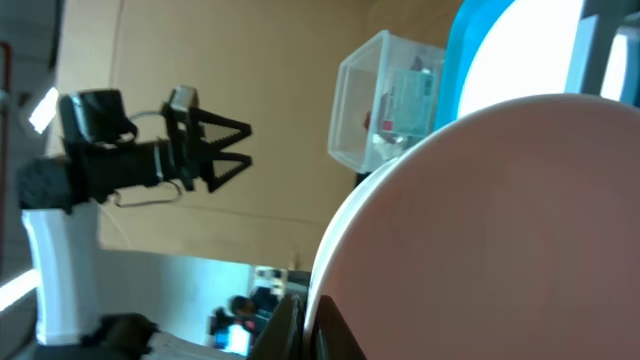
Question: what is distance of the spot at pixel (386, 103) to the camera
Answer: ~45.7 cm

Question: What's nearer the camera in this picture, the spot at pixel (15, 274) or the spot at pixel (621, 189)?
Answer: The spot at pixel (621, 189)

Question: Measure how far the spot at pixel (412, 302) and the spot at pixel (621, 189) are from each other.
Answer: ~7.4 cm

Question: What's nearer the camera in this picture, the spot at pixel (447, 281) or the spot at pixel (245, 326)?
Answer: The spot at pixel (447, 281)

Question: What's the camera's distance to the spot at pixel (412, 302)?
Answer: ~12.3 cm

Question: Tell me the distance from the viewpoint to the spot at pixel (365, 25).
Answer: ~106.1 cm

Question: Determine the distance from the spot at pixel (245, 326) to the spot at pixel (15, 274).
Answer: ~187.6 cm

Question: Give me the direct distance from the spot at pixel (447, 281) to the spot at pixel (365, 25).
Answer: ~105.3 cm

